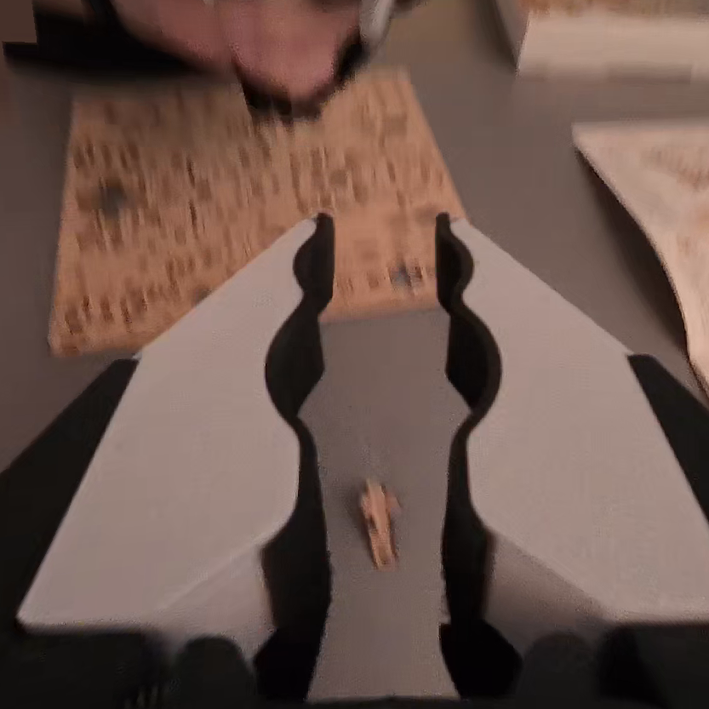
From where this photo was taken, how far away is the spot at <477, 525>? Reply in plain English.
74 millimetres, roughly.
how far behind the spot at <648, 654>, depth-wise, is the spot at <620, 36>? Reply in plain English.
The spot at <620, 36> sits 309 millimetres further back.
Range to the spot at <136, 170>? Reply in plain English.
It's roughly 328 millimetres from the lens.
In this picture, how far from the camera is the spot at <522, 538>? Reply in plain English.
Approximately 71 millimetres.
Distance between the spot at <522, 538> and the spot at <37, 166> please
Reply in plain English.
approx 329 millimetres
